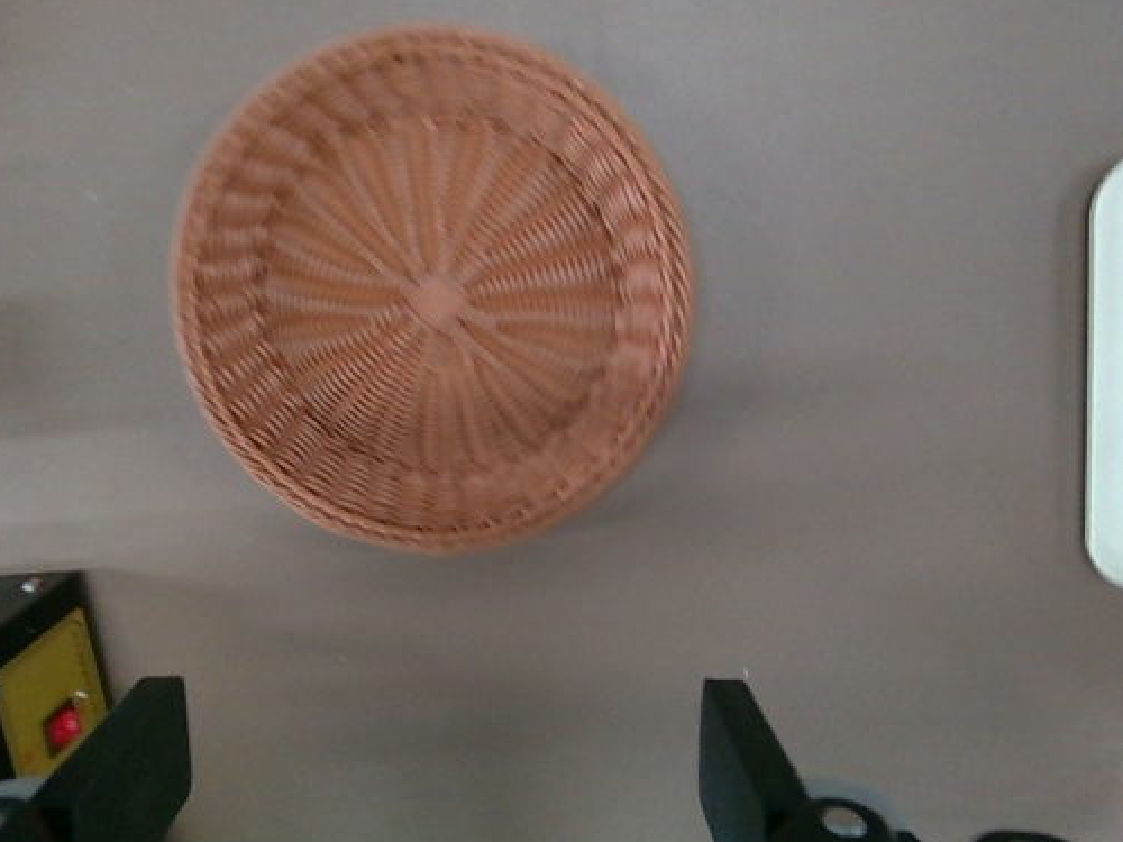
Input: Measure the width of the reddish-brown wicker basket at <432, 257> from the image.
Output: In reality, the reddish-brown wicker basket at <432, 257> is 29.0 cm wide.
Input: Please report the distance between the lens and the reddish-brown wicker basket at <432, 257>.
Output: The z-distance from the camera to the reddish-brown wicker basket at <432, 257> is 53.0 cm.
